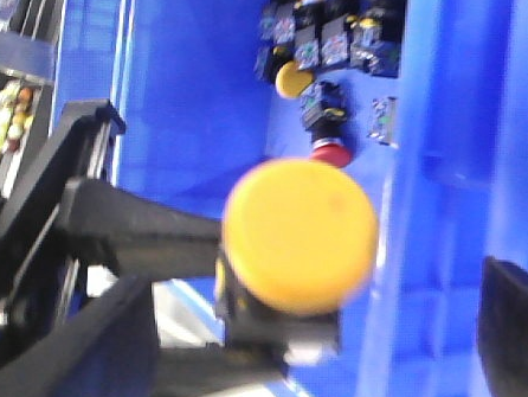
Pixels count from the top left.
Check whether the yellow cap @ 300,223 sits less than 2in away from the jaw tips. Yes.
